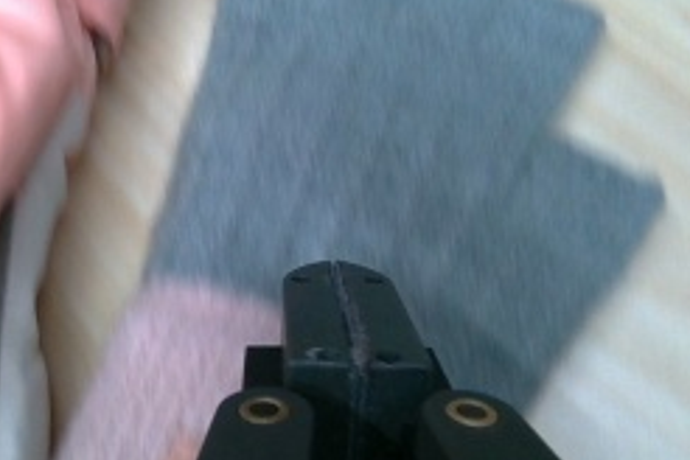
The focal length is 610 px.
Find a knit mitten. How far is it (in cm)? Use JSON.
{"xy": [408, 141], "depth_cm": 14.1}
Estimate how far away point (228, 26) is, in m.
0.16
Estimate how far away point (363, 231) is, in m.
0.13
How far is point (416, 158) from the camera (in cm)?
14.1
